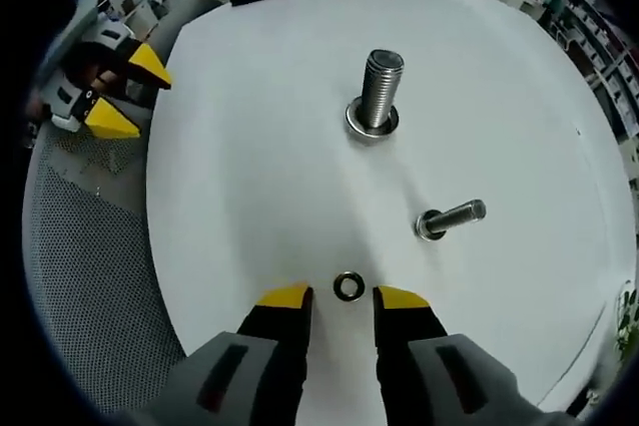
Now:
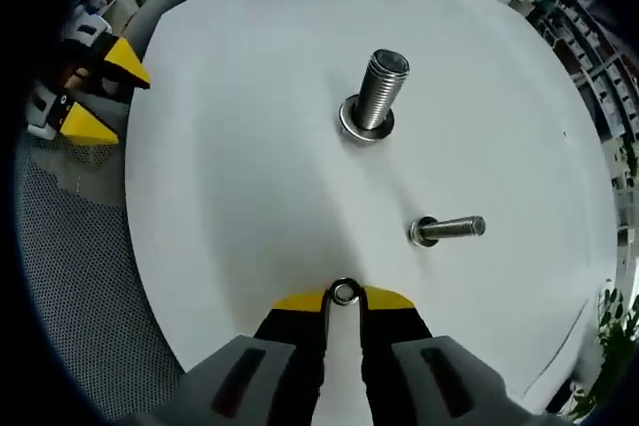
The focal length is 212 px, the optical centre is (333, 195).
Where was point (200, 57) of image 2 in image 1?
[215, 66]
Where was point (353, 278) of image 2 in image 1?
[358, 272]
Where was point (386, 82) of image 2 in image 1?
[384, 78]
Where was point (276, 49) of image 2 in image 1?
[287, 57]
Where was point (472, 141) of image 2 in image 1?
[479, 138]
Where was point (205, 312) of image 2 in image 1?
[215, 303]
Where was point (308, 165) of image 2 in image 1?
[318, 163]
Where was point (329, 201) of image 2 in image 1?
[337, 196]
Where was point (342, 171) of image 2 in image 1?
[349, 168]
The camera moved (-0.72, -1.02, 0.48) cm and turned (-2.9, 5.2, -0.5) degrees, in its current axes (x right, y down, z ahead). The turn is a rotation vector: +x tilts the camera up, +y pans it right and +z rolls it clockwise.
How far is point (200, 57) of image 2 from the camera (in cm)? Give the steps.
In image 1: (215, 66)
Lens distortion: too large to triangulate
Estimated depth ≈ 15.3 cm
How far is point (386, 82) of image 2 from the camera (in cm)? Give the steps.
In image 1: (384, 78)
Lens distortion: too large to triangulate
Estimated depth ≈ 8.7 cm
